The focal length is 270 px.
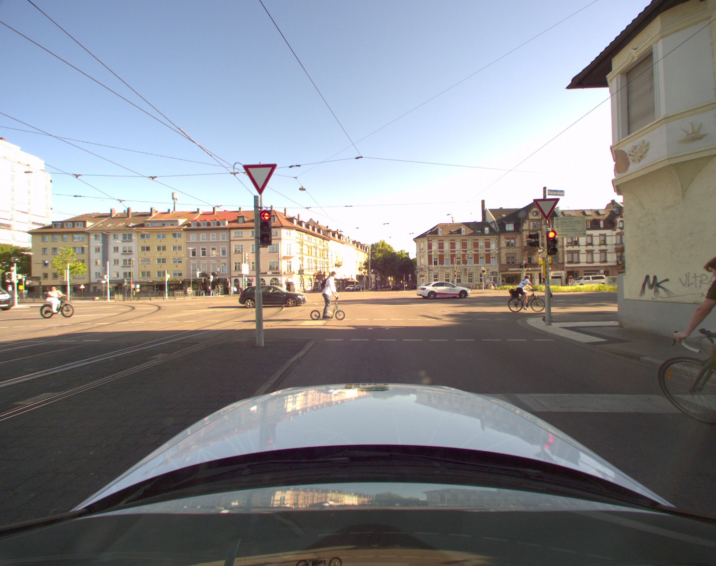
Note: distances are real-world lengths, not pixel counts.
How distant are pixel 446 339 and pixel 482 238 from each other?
56300 mm

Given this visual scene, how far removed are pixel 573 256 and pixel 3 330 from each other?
247 ft

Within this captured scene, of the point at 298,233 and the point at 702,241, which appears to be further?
the point at 298,233

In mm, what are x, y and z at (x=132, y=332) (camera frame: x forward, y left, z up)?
(8543, 7351, -1604)

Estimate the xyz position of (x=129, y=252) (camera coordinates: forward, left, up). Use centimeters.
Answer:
(6095, 5310, 653)

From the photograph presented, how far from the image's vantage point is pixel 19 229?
75.9 metres

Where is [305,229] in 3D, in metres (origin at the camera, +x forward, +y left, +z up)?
(64.76, 13.85, 12.38)

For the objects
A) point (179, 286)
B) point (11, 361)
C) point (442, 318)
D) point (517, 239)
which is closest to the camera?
point (11, 361)

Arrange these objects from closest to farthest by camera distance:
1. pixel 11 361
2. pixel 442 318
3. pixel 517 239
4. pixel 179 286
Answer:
pixel 11 361 → pixel 442 318 → pixel 517 239 → pixel 179 286

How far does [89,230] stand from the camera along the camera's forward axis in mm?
57992

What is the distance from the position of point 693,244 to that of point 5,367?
14.1 m

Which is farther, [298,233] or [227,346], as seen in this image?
[298,233]

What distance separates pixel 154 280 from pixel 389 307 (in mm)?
63561

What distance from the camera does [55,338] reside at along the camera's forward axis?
7782mm

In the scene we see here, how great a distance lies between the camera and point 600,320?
29.9ft

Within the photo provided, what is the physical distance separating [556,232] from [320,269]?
6577 centimetres

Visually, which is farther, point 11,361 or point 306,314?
point 306,314

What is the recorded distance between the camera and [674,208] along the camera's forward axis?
630cm

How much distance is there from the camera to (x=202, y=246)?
5832cm

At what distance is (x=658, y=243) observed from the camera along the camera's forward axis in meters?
6.67

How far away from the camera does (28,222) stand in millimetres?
78044

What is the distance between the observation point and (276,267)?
5832 cm

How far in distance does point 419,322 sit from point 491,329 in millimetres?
2477
